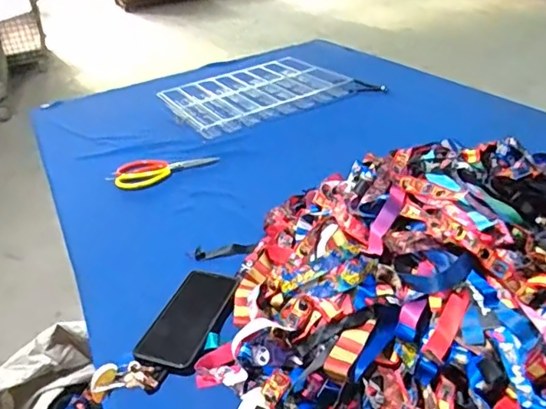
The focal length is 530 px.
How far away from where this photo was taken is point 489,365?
0.475 m

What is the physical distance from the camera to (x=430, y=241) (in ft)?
1.954

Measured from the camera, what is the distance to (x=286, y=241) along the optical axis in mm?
779

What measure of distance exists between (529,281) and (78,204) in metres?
0.830

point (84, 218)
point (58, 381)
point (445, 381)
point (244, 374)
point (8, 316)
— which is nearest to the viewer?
point (445, 381)

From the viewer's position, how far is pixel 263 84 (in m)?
1.484

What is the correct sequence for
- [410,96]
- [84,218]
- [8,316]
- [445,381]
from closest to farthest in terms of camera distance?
[445,381] → [84,218] → [410,96] → [8,316]

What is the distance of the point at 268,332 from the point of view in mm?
609

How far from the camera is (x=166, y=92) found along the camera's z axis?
1.489m

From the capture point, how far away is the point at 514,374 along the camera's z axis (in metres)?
0.492

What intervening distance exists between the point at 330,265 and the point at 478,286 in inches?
6.39

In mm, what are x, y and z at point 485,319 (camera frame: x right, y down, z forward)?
(215, 116, 536)

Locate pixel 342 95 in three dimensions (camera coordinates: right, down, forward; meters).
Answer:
(0.180, -0.283, 1.367)

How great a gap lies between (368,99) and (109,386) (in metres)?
0.981

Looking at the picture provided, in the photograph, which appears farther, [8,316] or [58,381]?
[8,316]

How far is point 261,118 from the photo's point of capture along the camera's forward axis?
1.287m

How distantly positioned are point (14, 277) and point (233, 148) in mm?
1290

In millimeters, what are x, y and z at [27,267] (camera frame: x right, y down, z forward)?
(-948, 244, 2037)

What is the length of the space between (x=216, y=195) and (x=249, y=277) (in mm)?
325

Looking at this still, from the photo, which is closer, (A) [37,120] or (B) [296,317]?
(B) [296,317]

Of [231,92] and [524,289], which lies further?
[231,92]

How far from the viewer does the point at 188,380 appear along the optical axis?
609mm

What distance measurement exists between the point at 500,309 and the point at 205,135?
0.851 meters
